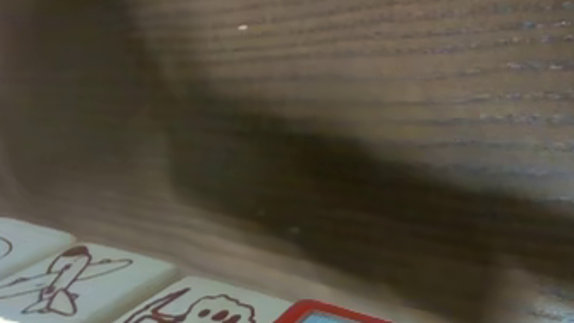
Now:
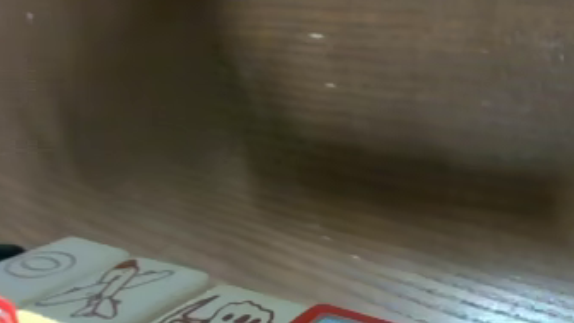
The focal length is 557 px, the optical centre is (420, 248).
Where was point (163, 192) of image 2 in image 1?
[98, 186]
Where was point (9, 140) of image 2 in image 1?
out of view
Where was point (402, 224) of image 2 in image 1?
[342, 183]
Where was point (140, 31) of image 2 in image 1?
[51, 8]
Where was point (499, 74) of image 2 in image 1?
out of view
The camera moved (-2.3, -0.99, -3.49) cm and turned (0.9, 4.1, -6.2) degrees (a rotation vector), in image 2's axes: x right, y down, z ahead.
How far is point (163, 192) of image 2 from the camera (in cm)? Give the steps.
Match in image 1: (98, 186)
Lens distortion: small
Corrected for the turn = (98, 186) rotated by (-0.9, -4.1, 6.2) degrees = (52, 154)
Disparity in x = 52 - 163 = -111 px
Pixels from centre = 52 - 420 = -368 px
Depth = (focal length * move right - pixels from centre * move ahead) / disparity = (557 * (-2.3) - (-368) * (-3.49)) / (-111) = (-1281.1 - 1284.32) / (-111) = -2565.42 / (-111) = 23.1 cm
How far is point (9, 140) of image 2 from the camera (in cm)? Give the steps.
Match in image 1: out of view, so can't triangulate
Depth by eye ≈ 27.9 cm
